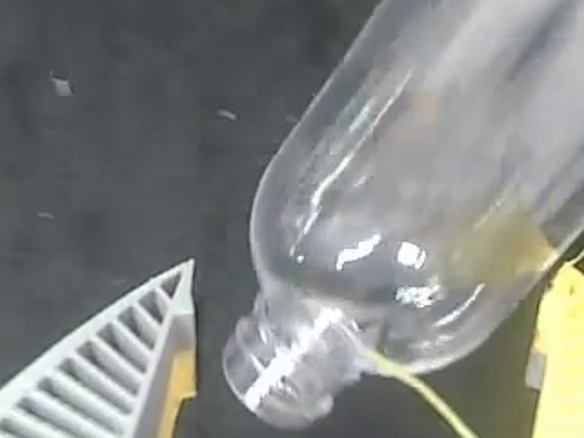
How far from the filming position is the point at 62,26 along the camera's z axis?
15.4 cm

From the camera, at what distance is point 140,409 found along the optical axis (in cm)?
9.9

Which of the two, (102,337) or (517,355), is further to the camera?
(517,355)

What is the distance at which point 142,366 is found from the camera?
0.349 feet

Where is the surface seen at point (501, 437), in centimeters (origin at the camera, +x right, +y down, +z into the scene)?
(3.8, 4.0, 15.3)

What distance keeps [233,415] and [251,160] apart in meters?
0.051

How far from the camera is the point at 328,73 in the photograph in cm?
14.4

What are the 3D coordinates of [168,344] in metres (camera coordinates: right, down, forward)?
(-0.016, 0.017, 0.111)

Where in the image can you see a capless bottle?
(550,59)

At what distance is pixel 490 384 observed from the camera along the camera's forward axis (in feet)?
0.496

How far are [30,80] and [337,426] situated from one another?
8.9cm

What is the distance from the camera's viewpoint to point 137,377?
10.4cm

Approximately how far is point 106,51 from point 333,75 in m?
0.044

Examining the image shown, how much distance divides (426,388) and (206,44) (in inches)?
2.94

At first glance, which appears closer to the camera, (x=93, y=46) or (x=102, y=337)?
(x=102, y=337)

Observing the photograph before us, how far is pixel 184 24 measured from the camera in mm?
149

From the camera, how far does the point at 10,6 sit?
15.6cm
